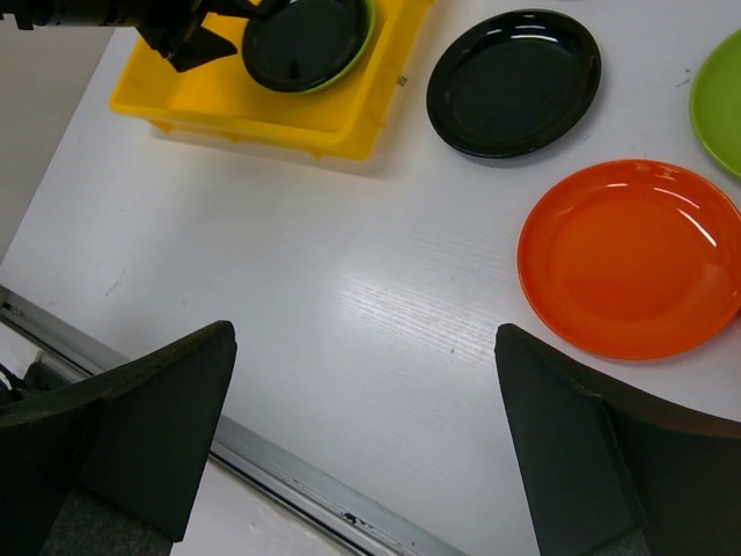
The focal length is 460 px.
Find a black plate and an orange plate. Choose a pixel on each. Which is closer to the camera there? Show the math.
Black plate: at (515, 81), depth ≈ 41.1 cm
Orange plate: at (629, 257), depth ≈ 33.6 cm
Compare the depths: 33.6 < 41.1
Closer: orange plate
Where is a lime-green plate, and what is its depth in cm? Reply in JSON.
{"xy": [716, 89], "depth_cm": 34.2}
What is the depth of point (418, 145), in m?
0.440
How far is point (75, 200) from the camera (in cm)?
64.3
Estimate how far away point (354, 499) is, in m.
0.373
